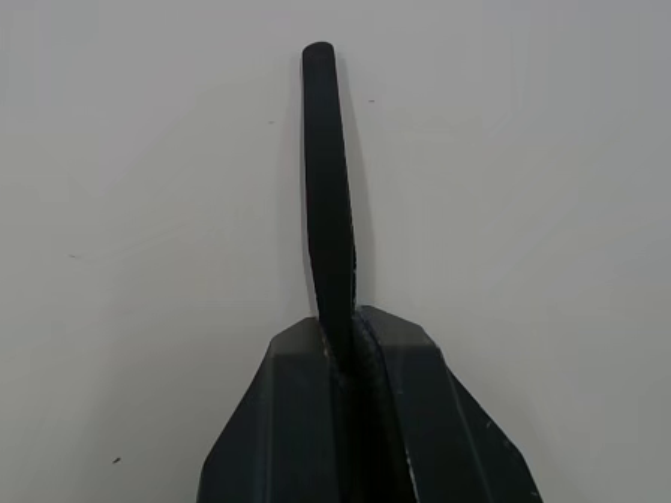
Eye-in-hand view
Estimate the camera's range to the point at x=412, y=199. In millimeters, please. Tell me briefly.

125 mm or so.

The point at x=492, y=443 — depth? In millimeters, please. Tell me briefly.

It's 65 mm away.

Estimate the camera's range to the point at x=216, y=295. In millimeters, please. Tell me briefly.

I'd estimate 110 mm.

